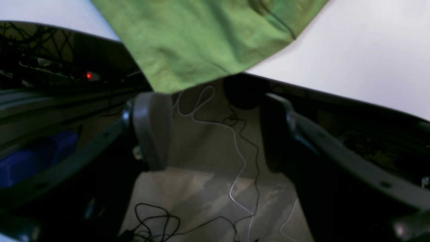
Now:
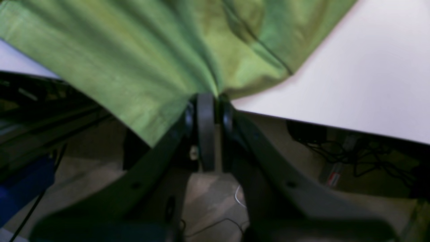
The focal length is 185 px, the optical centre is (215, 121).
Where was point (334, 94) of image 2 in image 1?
[321, 64]
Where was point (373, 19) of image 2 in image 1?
[348, 9]
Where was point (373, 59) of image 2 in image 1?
[349, 38]
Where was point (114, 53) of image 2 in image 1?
[162, 23]
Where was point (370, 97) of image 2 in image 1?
[348, 67]
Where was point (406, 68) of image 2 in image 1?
[373, 46]
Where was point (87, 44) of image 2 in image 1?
[143, 15]
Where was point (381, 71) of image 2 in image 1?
[355, 47]
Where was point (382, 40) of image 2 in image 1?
[355, 24]
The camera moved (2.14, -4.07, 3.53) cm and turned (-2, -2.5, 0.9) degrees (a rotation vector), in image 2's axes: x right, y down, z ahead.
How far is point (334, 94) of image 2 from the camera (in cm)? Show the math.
In image 1: (321, 64)
Lens distortion: small
Corrected for the turn = (321, 64) rotated by (2, 2.5, -0.9) degrees = (332, 53)
Shift in y = 53 - 94 = -41 px
Pixels from centre = 53 - 121 = -68 px
Depth = (focal length · move down - pixels from centre · move ahead) / shift = (185 · (-4.07) - (-68) · 3.53) / (-41) = (-752.95 - (-240.04)) / (-41) = -512.91 / (-41) = 12.5 cm
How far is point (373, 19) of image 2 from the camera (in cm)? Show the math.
In image 1: (348, 9)
Lens distortion: small
Corrected for the turn = (348, 9) rotated by (2, 2.5, -0.9) degrees = (362, -6)
Shift in y = -6 - 19 = -25 px
Pixels from centre = -6 - 121 = -127 px
Depth = (focal length · move down - pixels from centre · move ahead) / shift = (185 · (-4.07) - (-127) · 3.53) / (-25) = (-752.95 - (-448.31)) / (-25) = -304.64 / (-25) = 12.2 cm
